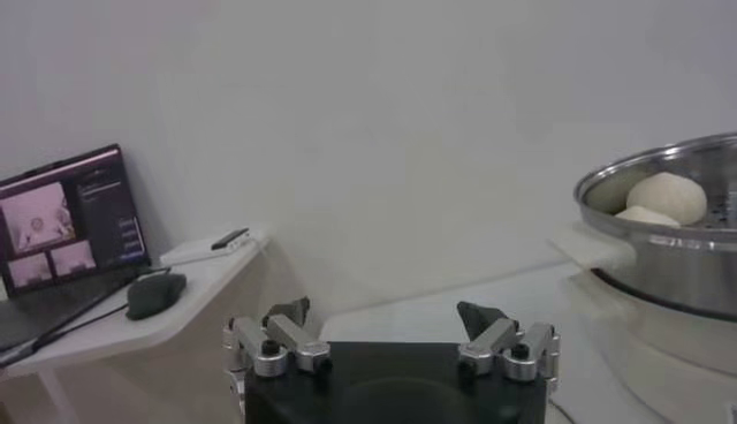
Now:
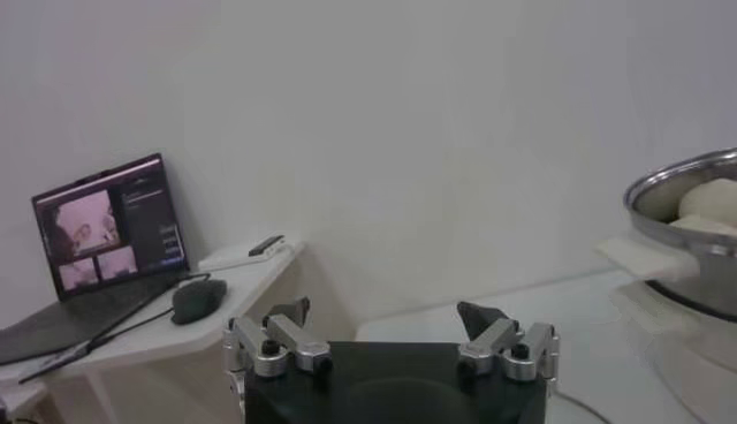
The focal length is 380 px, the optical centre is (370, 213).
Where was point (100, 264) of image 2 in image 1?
[54, 259]
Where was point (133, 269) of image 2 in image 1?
[90, 264]
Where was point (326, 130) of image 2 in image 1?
[291, 122]
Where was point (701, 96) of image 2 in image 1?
[651, 95]
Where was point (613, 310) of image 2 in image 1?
[568, 300]
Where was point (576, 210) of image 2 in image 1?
[536, 203]
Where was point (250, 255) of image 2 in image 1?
[213, 248]
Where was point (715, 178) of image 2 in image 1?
[658, 172]
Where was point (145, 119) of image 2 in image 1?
[102, 108]
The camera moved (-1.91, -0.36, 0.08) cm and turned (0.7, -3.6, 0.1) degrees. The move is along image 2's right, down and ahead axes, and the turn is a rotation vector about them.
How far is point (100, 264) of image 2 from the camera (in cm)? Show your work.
Same point in image 1: (54, 259)
Lens distortion: small
Corrected for the turn = (54, 259) rotated by (-0.7, 3.6, -0.1) degrees = (92, 262)
Parallax in x = 92 - 100 = -8 px, too small to triangulate
Estimated depth: about 83.0 cm
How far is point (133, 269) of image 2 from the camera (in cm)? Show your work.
Same point in image 1: (90, 264)
Lens distortion: small
Corrected for the turn = (90, 264) rotated by (-0.7, 3.6, -0.1) degrees = (125, 267)
Parallax in x = 125 - 133 = -8 px, too small to triangulate
Estimated depth: about 81.1 cm
